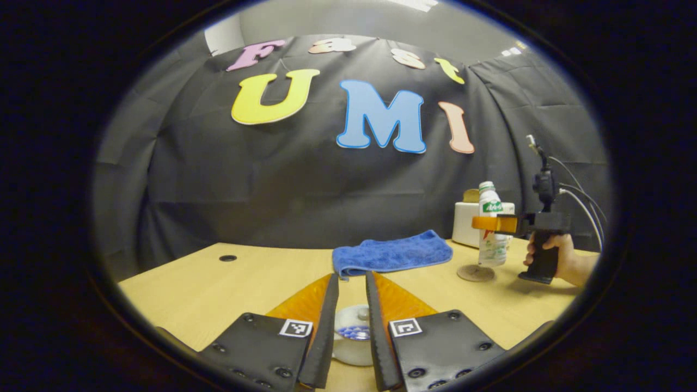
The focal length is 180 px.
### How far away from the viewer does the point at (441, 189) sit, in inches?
I'd say 24.8 in.

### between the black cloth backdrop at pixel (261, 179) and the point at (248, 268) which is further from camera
The farther one is the black cloth backdrop at pixel (261, 179).

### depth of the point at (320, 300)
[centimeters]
That's 9.4 cm.

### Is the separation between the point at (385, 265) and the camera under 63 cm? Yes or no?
yes

